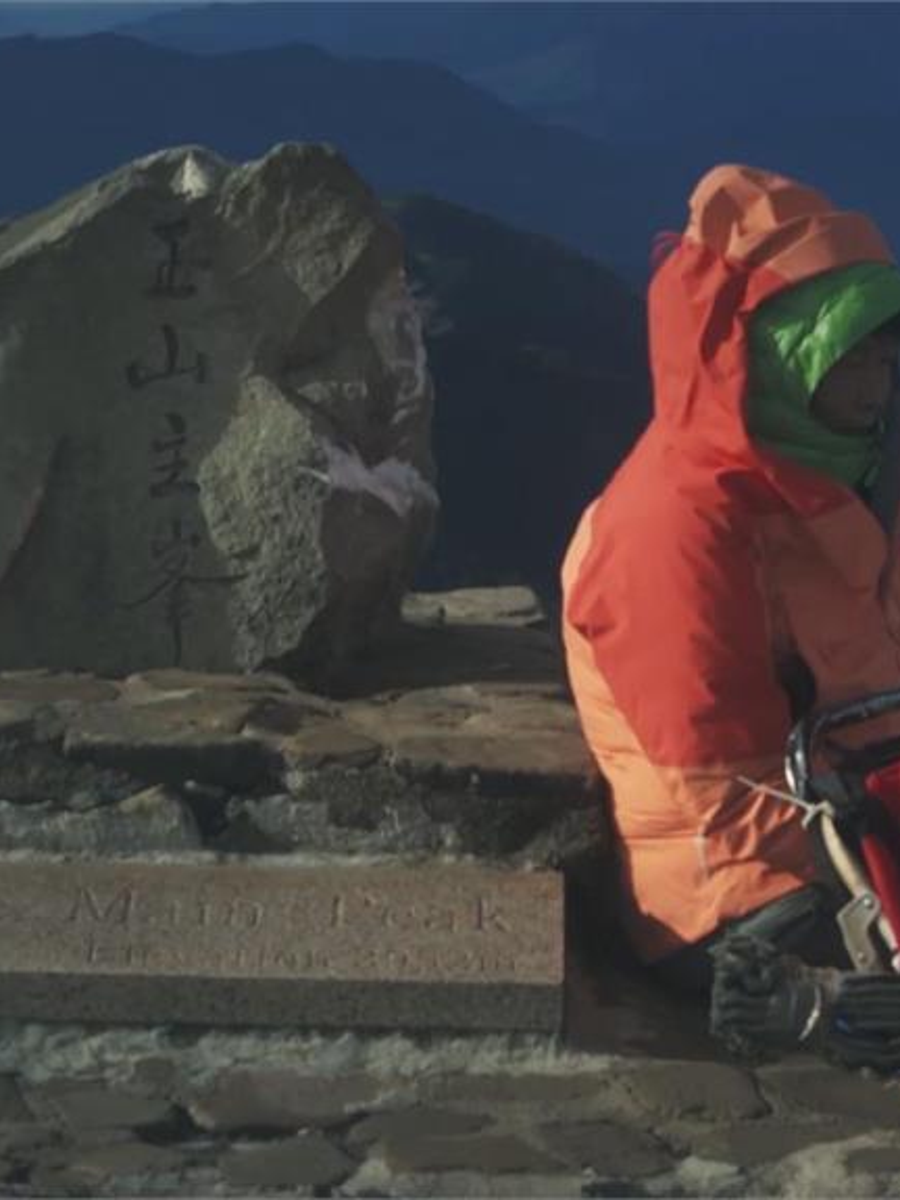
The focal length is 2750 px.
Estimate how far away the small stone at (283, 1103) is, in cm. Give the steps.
Endpoints: (185, 1099), (378, 1094)
Real span: about 30.9 cm
Apparent span = sqrt((378 - 185)^2 + (1099 - 1094)^2) = 193 px
Distance = focal length * real span / apparent span = 2750 * 30.9 / 193 = 440.3 cm
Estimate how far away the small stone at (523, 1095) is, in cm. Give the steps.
Endpoints: (416, 1094), (605, 1092)
Real span: about 30.6 cm
Apparent span = sqrt((605 - 416)^2 + (1094 - 1092)^2) = 189 px
Distance = focal length * real span / apparent span = 2750 * 30.6 / 189 = 445.2 cm
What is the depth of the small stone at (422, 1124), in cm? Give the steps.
Endpoints: (350, 1130), (493, 1119)
Real span: about 22.7 cm
Apparent span = sqrt((493 - 350)^2 + (1130 - 1119)^2) = 143 px
Distance = focal length * real span / apparent span = 2750 * 22.7 / 143 = 436.5 cm
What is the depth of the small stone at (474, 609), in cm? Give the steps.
Endpoints: (401, 607), (545, 607)
Real span: about 33.1 cm
Apparent span = 545 - 401 = 144 px
Distance = focal length * real span / apparent span = 2750 * 33.1 / 144 = 632.1 cm
